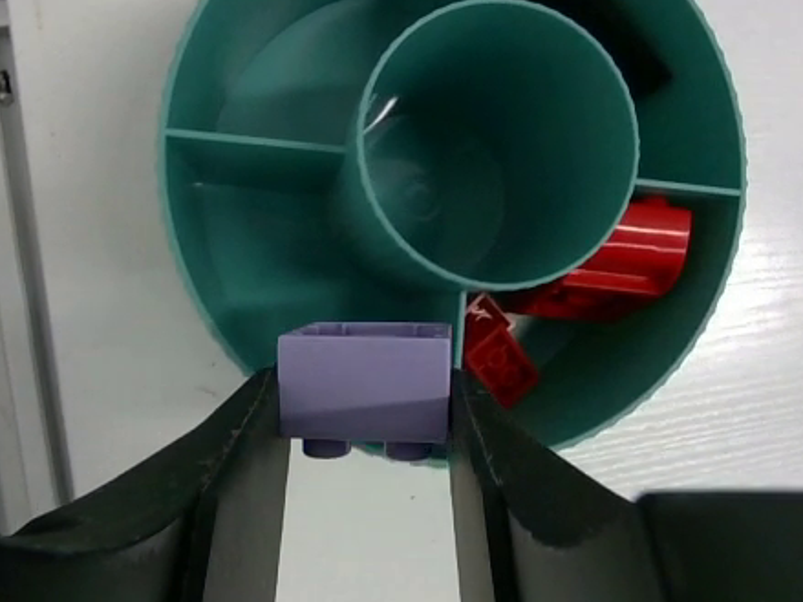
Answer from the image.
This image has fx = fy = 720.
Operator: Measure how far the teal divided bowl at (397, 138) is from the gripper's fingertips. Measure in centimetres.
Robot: ~11.5 cm
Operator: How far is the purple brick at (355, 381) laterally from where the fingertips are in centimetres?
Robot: 0.2 cm to the left
